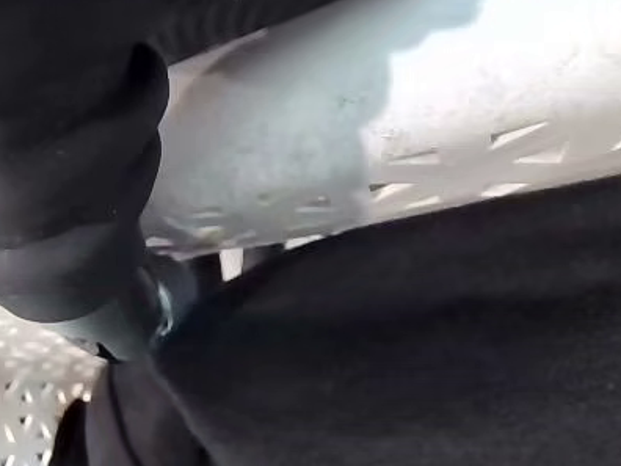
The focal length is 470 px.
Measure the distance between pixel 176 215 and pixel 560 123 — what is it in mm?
69

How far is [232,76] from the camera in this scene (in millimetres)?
80

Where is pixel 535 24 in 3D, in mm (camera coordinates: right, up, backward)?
(32, 30, -74)

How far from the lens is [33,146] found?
0.05 metres

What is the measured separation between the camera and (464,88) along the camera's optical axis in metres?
0.08

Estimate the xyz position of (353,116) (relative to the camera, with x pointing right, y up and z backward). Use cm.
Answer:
(0.7, 1.9, -7.8)

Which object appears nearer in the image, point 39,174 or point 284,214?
point 39,174

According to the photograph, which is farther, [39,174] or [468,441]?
[468,441]

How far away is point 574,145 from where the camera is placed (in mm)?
87

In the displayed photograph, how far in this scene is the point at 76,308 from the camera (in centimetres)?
7.1

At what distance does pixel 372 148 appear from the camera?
0.08 m

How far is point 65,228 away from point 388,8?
0.189 feet

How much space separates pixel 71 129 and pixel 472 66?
0.190 ft

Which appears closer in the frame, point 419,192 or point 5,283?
point 5,283

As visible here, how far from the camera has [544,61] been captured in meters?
0.08

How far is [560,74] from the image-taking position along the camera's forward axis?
0.08m

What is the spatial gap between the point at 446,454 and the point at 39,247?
7.6cm

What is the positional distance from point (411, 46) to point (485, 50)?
11 millimetres

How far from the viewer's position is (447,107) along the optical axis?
0.252 ft

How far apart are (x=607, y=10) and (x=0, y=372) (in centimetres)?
22.4

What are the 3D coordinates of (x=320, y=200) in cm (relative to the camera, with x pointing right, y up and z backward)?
(0.2, 0.6, -8.8)
